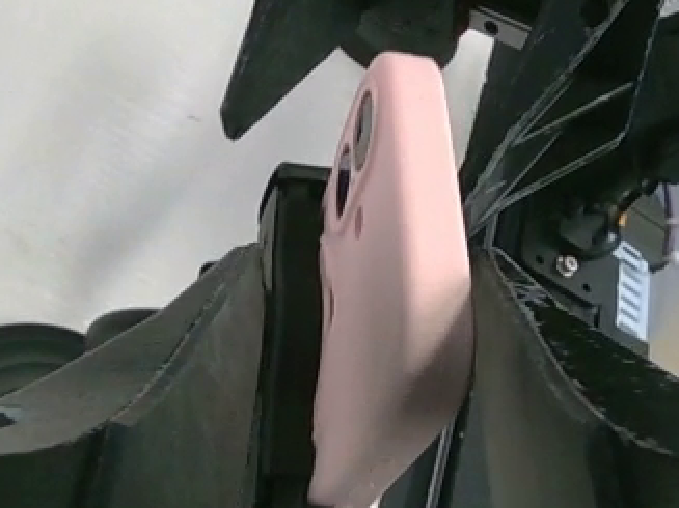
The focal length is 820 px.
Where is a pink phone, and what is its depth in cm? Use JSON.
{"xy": [395, 266], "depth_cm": 14.0}
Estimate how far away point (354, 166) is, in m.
0.17
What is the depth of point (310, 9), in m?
0.28
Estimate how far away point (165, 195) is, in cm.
41.9
